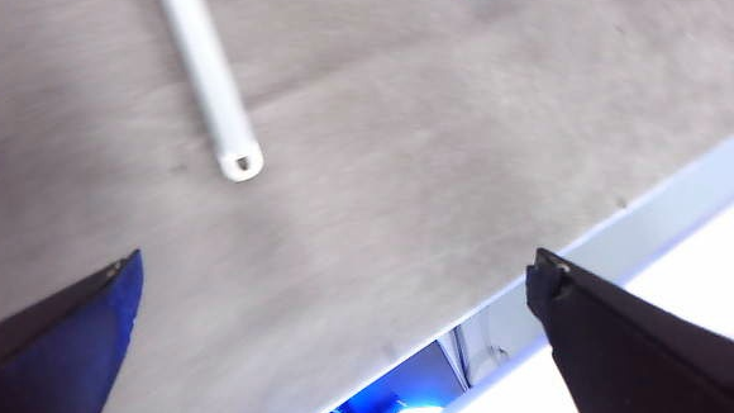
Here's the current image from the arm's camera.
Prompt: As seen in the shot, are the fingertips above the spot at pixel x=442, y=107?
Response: no

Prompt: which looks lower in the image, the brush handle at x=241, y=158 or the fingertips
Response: the fingertips

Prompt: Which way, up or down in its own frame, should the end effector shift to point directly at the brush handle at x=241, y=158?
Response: down

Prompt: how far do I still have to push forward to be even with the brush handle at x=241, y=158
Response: 0.19m

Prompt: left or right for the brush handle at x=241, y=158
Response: left

